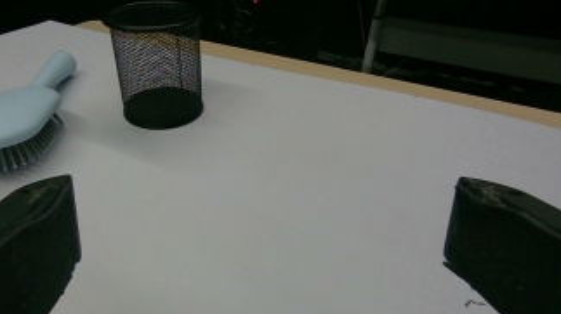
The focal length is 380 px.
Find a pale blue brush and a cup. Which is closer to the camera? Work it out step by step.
Pale blue brush: at (4, 134), depth ~ 28.3 cm
Cup: at (162, 54), depth ~ 32.4 cm
Comparison: 28.3 < 32.4
Answer: pale blue brush
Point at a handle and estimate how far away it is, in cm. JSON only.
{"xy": [59, 66], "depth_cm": 44.0}
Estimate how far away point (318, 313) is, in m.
0.211
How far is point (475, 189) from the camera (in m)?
0.079
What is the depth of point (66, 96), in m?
0.425
